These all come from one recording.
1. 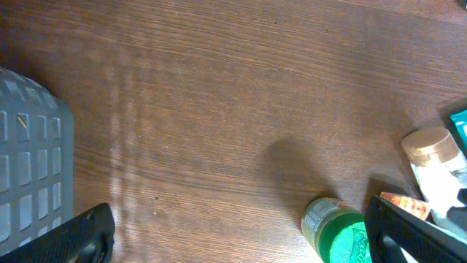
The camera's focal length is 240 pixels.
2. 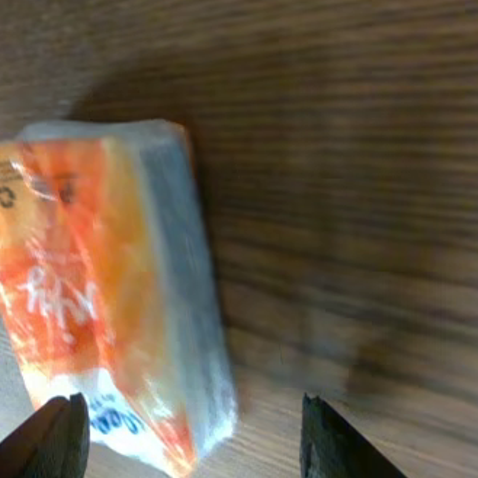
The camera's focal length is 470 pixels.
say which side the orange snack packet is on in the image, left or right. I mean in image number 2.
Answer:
Left.
